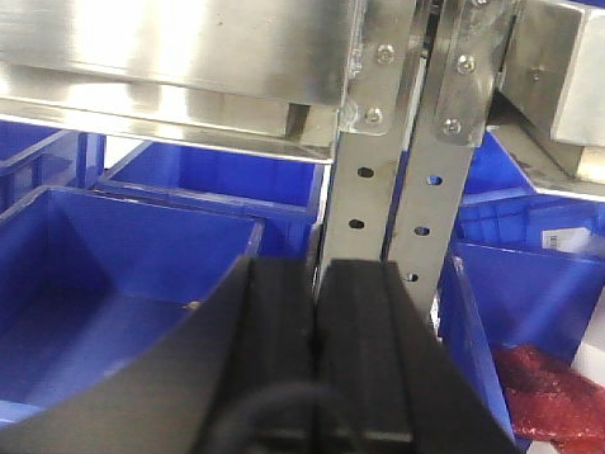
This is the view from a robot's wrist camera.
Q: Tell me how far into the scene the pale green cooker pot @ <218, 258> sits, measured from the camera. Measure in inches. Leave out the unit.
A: Not in the image
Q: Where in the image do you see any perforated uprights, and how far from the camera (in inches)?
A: <400, 83>, 18.2 inches
